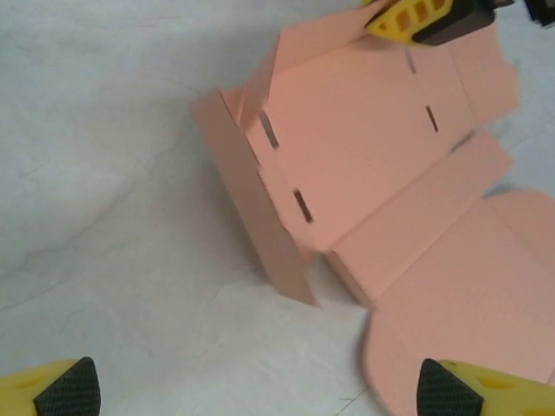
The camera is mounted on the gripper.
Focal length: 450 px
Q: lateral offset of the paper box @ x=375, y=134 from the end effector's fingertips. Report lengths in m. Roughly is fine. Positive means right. 0.08
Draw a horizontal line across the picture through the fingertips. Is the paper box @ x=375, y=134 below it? no
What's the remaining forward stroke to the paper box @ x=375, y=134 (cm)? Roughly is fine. 21
